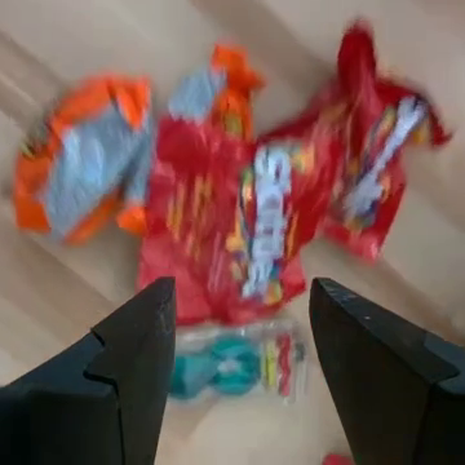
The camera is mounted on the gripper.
Give the sideways, vertical and forward/back distances from the fingertips to the teal sweet @ <230, 368>. In inches, please. Tell me briefly.

Looks like 0.2 inches left, 2.4 inches down and 1.9 inches forward.

What planar nudge makes the fingers point straight at the orange packet @ <82, 155>? In inches, please. Tell me briefly.

2.3 inches left and 1.1 inches up to line up with the orange packet @ <82, 155>.

Report the distance the orange packet @ <82, 155> lies ahead of the fingertips along the gripper's heading. In inches, please. Tell me briefly.

Approximately 2.1 inches.

